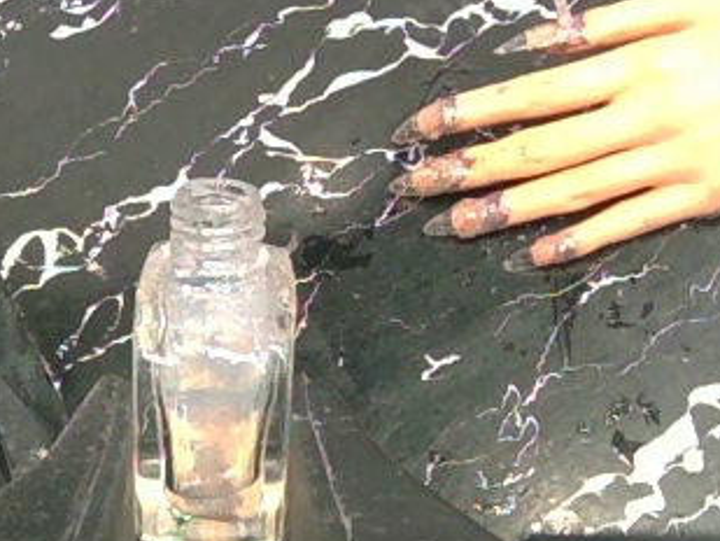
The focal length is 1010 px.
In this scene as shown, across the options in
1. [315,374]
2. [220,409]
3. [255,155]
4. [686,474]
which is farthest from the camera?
[255,155]

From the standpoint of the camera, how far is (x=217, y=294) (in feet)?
0.411

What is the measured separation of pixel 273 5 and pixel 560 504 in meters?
0.248

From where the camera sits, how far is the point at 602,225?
0.387 m

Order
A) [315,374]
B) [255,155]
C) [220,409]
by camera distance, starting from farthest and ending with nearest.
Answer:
[255,155] → [315,374] → [220,409]

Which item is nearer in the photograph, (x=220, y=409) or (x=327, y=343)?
(x=220, y=409)

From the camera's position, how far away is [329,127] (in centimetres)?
42.9

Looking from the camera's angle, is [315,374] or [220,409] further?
[315,374]

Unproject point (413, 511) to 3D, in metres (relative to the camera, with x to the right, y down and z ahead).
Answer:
(0.004, 0.022, 0.092)

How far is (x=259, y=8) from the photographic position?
45.8cm

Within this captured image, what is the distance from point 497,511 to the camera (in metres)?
0.361

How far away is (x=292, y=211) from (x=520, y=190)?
3.59 inches

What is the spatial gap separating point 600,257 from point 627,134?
47mm

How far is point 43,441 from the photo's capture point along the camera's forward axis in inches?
15.36

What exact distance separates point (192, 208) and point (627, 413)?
0.276 meters

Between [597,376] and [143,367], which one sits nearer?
[143,367]

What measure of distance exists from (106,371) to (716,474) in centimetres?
22.6

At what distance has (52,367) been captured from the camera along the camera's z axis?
399 millimetres

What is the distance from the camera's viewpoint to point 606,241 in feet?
1.275

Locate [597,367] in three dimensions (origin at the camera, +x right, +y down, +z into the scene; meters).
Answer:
(0.084, 0.035, 0.379)

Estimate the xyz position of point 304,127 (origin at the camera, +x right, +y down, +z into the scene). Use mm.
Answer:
(-25, -61, 431)

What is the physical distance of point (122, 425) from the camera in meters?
0.119

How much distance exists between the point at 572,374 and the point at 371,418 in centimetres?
7.4
